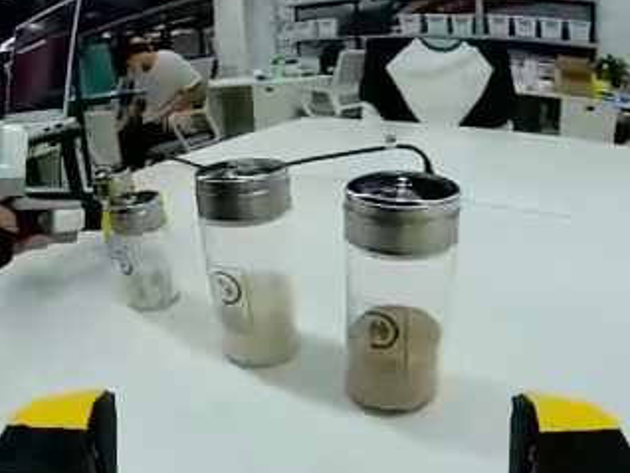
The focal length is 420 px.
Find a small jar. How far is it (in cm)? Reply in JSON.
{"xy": [399, 212], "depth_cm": 16.6}
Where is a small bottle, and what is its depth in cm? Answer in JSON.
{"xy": [139, 220], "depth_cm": 28.7}
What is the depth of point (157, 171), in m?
0.74
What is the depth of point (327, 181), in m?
0.63
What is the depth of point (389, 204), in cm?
16.8
